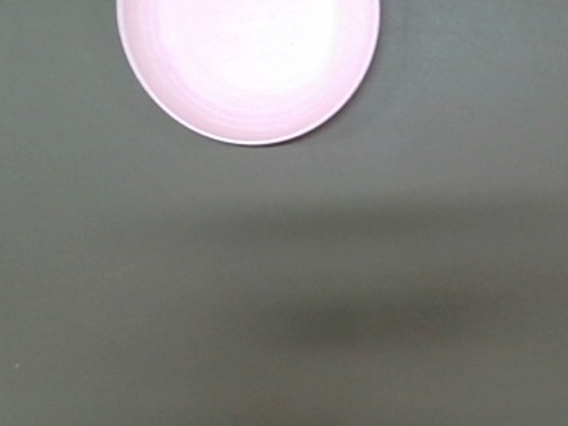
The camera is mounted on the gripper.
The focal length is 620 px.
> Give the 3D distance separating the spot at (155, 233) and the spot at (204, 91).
Roughly 127mm.
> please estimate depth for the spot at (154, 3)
The camera is 494mm from the spot at (154, 3).
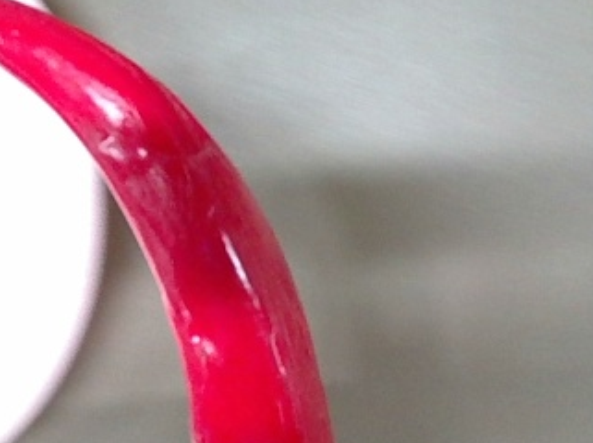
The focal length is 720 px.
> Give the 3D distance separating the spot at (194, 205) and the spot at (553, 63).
Roughly 140mm.
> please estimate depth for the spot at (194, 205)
The camera is 119mm from the spot at (194, 205).
